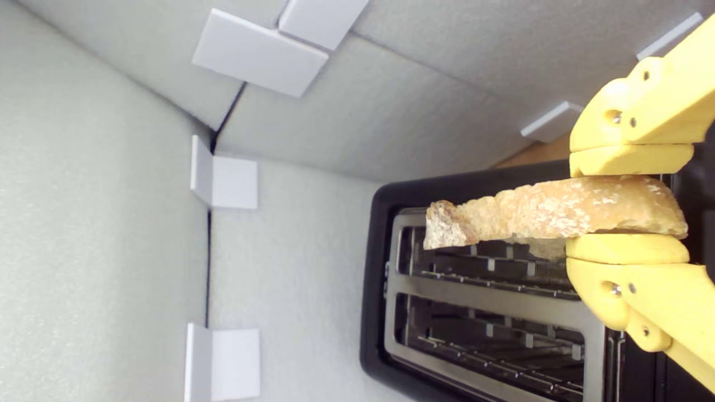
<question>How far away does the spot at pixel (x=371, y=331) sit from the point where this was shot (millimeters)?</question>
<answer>494</answer>
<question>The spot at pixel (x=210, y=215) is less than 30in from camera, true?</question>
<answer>yes</answer>
